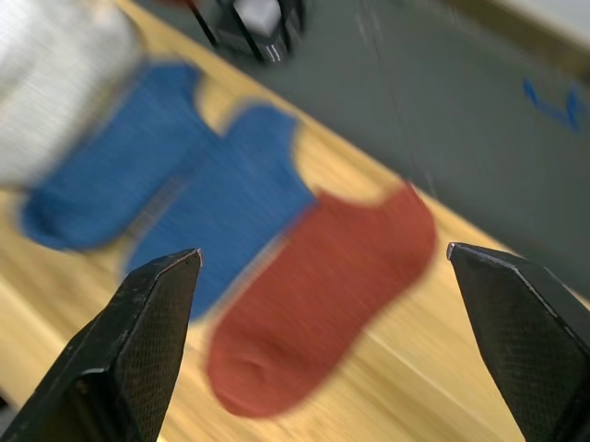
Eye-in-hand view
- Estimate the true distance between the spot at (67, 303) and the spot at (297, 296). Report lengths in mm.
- Approx. 166mm.
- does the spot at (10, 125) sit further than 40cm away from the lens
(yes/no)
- No.
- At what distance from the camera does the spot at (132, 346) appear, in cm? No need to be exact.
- Approx. 6cm.
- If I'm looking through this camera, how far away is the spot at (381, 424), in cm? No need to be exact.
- Approx. 22cm.
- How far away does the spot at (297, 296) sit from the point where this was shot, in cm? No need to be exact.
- Approx. 24cm.
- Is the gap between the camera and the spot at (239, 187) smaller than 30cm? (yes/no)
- Yes.
